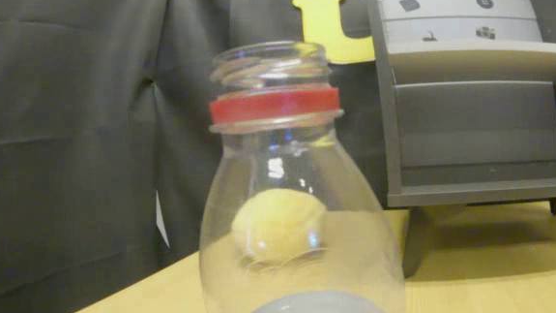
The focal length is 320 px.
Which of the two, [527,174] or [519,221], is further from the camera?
[519,221]

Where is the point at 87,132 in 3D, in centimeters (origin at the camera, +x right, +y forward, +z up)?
(-55.1, 75.7, 9.1)

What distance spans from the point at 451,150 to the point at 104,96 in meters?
0.943

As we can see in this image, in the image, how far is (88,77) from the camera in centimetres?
76.7

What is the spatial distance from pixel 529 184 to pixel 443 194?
5.06 inches

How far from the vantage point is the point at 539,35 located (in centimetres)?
46.1

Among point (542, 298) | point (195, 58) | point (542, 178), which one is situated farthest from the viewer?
point (195, 58)

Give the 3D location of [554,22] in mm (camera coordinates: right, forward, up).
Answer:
(540, 375, 344)

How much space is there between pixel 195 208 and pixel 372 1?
0.837 m

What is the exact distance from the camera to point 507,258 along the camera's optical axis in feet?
1.162

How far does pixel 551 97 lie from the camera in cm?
45.2

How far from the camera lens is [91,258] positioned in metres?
0.702

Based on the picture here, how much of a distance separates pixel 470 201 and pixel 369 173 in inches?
17.81

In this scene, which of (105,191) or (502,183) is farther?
(105,191)

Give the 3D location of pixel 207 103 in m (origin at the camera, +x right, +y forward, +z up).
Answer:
(-0.224, 0.934, 0.190)

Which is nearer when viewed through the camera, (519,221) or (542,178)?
(542,178)

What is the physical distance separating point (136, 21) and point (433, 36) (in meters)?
0.940

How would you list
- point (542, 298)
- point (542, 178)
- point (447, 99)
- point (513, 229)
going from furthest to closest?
point (447, 99)
point (513, 229)
point (542, 178)
point (542, 298)

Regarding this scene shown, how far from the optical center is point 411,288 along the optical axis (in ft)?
1.143

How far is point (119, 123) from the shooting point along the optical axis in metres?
0.845

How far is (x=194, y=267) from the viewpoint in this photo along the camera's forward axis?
529 millimetres

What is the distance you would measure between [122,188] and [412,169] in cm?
78.0

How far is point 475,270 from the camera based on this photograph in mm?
347
